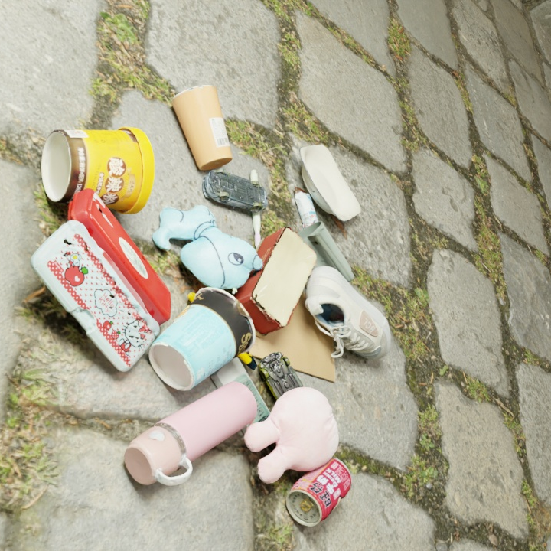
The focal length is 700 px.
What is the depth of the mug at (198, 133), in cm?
115.5
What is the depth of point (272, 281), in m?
1.078
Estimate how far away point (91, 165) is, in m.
0.877
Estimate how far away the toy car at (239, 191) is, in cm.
117.6
